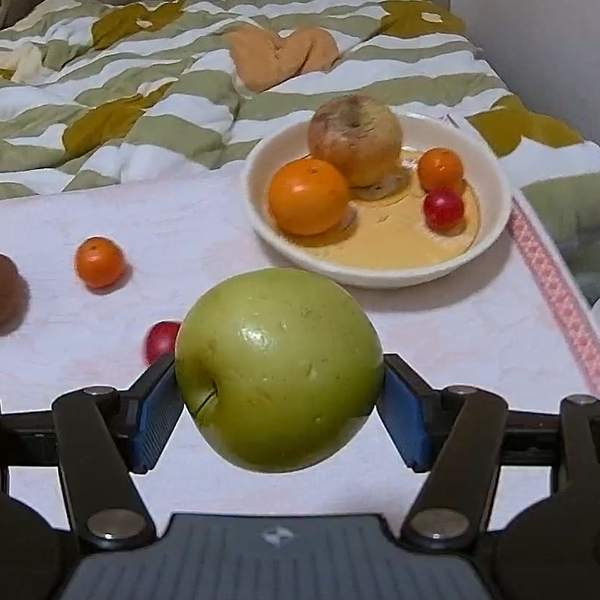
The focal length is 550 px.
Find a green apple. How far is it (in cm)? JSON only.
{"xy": [278, 358], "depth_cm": 11.4}
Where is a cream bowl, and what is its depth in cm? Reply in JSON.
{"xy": [422, 134], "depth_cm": 46.1}
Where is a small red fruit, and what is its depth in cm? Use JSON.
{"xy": [442, 204], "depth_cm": 38.4}
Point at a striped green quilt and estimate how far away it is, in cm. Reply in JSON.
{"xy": [89, 94], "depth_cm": 97.9}
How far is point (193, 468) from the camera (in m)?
0.281
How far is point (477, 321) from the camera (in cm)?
34.1
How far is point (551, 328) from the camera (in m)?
0.327
